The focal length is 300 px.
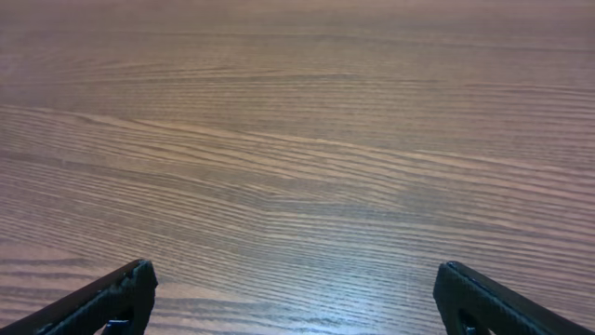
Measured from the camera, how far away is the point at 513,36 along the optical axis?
16.00 inches

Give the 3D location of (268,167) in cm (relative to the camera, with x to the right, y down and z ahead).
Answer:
(-2.5, 0.1, 29.0)

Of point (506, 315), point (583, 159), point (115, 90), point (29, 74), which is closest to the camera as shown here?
point (506, 315)

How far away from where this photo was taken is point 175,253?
238mm

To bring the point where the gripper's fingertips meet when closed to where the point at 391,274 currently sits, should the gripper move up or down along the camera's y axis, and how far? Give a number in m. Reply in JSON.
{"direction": "down", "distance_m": 0.042}

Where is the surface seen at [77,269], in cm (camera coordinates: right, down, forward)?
(-17.2, 8.2, 23.6)

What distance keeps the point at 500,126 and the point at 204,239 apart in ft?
0.99

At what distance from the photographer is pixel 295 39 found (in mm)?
451

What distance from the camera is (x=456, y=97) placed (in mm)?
333

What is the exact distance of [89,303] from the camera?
6.6 cm

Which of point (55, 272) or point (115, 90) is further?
point (115, 90)

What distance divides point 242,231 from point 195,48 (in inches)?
13.12

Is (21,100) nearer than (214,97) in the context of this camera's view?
No

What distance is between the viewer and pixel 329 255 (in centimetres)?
22.7

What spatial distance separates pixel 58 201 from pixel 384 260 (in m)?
0.30

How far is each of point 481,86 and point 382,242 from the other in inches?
9.33

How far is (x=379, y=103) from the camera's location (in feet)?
1.10

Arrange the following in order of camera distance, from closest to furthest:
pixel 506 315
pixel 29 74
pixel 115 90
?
pixel 506 315 → pixel 115 90 → pixel 29 74

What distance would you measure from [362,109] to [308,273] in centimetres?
19.2

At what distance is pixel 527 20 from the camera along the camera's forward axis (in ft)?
1.42

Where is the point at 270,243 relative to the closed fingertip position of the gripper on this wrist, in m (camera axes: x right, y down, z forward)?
(-0.019, 0.026, 0.143)

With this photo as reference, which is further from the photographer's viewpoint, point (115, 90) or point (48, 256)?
point (115, 90)

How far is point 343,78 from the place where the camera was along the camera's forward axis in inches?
14.74

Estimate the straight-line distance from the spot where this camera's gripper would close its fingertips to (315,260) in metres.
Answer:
0.14

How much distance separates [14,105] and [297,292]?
1.479ft

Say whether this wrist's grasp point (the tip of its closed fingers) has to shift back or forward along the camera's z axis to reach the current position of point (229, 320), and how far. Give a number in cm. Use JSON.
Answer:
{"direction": "forward", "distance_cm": 10.8}

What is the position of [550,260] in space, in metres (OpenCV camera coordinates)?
(0.180, 0.066, 0.210)
